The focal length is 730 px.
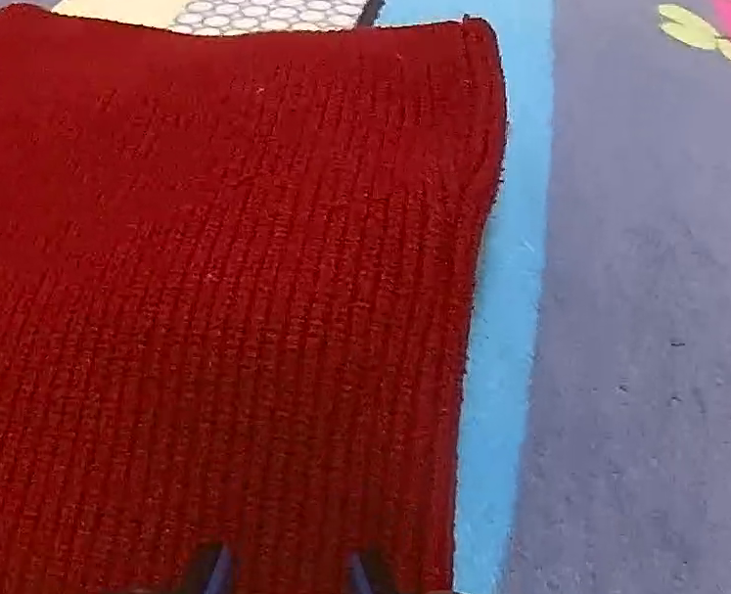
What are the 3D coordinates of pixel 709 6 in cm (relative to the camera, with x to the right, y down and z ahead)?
(24.1, -20.7, 44.3)

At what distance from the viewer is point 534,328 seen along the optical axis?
24.3cm

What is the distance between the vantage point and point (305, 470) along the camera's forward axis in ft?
0.517

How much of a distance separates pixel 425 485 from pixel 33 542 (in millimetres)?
89

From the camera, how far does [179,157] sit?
22.3 centimetres

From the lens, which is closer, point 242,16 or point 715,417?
point 715,417

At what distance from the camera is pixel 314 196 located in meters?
0.204

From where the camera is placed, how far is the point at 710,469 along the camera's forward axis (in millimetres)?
211

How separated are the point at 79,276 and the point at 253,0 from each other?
0.273 meters

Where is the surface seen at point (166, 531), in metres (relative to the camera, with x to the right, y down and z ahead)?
(-0.043, 0.050, 0.148)

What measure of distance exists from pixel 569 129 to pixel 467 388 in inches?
6.10

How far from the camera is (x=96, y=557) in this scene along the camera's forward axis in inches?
5.67

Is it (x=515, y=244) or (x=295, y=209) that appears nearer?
(x=295, y=209)

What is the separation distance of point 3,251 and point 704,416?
0.768ft

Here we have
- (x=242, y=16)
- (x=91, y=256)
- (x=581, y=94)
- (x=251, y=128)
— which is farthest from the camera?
(x=242, y=16)

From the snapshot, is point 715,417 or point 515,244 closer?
point 715,417

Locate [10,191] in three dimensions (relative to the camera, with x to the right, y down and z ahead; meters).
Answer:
(-0.123, -0.040, 0.236)

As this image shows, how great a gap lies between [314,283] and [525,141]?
168mm

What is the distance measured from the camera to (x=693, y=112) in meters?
0.345

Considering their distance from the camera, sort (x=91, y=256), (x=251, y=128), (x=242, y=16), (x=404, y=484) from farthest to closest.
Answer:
(x=242, y=16), (x=251, y=128), (x=91, y=256), (x=404, y=484)

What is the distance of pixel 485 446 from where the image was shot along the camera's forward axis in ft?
0.700

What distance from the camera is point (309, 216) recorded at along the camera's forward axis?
0.198 meters

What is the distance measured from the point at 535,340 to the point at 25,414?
0.159 meters
